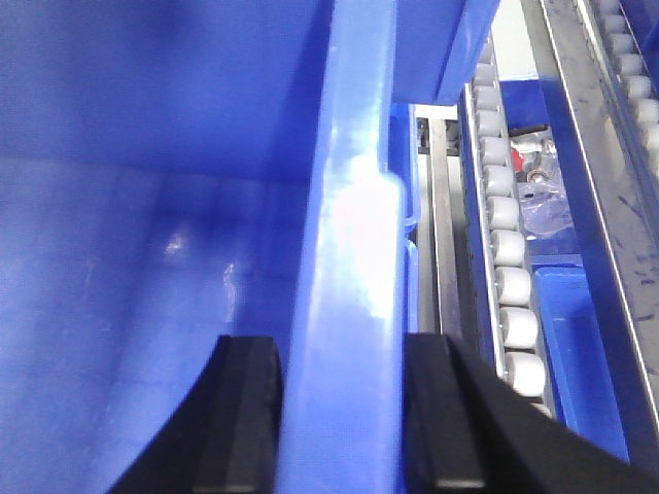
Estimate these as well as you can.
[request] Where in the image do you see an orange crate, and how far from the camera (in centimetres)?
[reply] I don't see any orange crate in this image.
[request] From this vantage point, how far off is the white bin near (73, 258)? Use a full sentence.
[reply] I can't answer that: there isn't a white bin in the photo.
[request] Find a smaller blue crate. Give the pixel, then the depth in centimetres.
[reply] (577, 329), 90.4 centimetres
